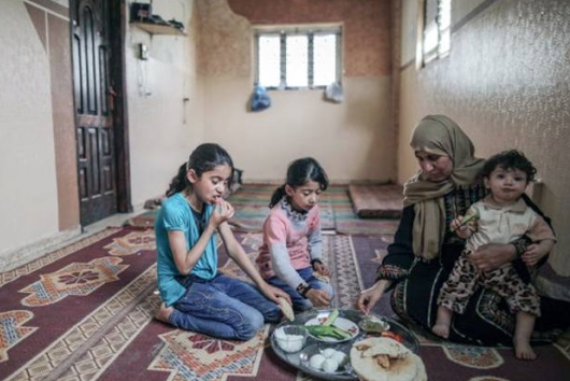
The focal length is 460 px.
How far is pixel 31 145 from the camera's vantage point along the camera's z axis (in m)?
3.10

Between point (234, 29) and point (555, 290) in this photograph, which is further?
point (234, 29)

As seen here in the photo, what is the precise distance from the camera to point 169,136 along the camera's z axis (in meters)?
5.89

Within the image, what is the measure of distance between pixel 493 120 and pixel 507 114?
0.21 meters

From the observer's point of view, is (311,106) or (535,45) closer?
(535,45)

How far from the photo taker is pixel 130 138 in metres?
4.70

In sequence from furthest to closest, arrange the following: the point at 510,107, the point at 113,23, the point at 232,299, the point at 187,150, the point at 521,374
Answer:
1. the point at 187,150
2. the point at 113,23
3. the point at 510,107
4. the point at 232,299
5. the point at 521,374

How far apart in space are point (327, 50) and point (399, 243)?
18.7 ft

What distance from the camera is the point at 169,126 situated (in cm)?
587

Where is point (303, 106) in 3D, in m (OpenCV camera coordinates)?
(0.29, -1.33, 7.19)

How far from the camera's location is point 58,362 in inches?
62.9

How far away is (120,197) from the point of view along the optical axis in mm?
4595

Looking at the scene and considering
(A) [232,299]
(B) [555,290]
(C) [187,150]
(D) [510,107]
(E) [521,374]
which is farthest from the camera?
(C) [187,150]

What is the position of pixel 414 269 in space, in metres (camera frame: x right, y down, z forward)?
(0.55, 0.34, 1.95)

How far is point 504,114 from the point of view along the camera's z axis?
283 centimetres

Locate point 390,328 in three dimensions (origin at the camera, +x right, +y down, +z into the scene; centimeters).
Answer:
(41, 54, 180)

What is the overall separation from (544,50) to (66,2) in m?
3.30

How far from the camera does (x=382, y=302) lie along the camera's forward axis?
89.0 inches

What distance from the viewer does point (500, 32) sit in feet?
9.49

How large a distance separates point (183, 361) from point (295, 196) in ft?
2.76

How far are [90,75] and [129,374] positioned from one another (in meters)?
3.19

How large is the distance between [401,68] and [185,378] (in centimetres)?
598

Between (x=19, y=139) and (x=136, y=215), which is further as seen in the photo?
(x=136, y=215)
